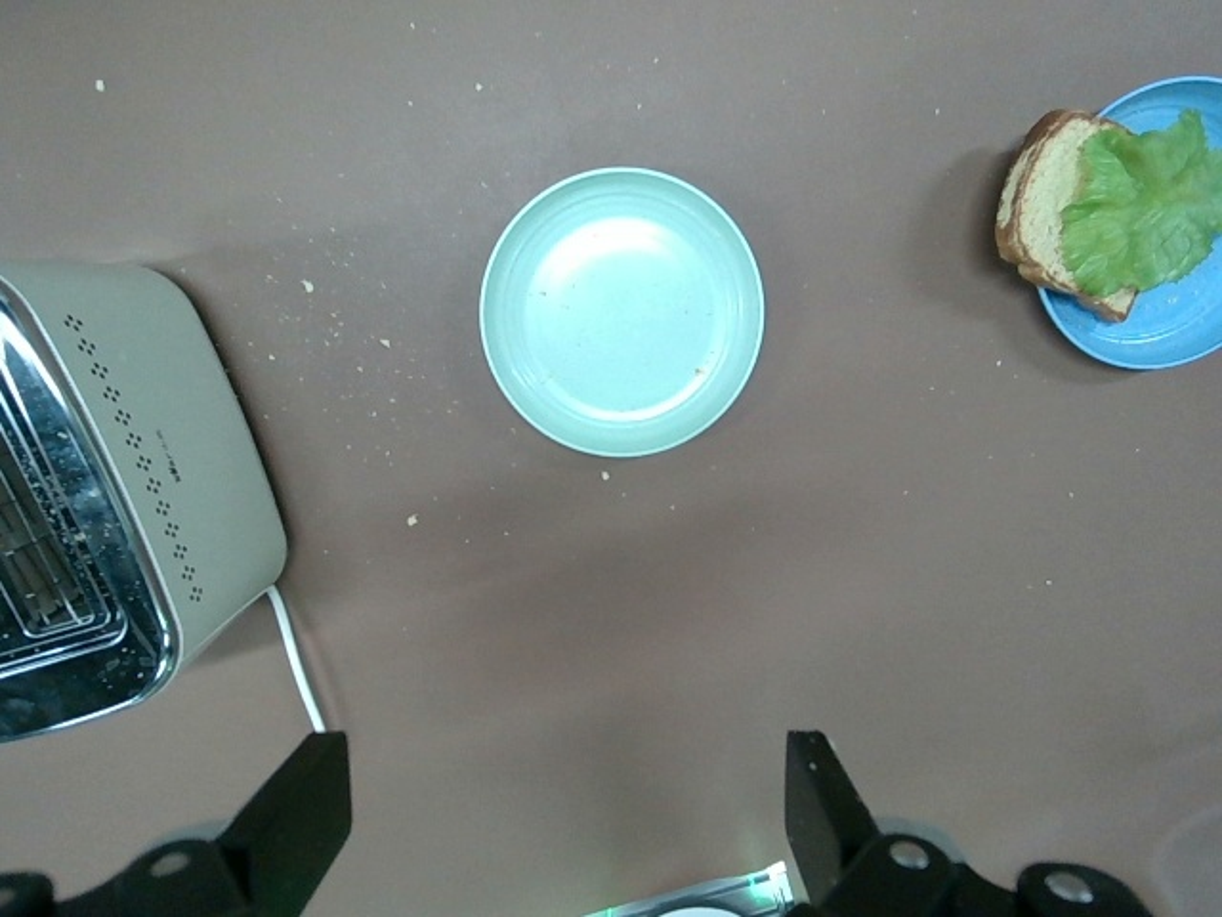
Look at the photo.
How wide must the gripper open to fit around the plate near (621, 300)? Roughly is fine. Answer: 20 cm
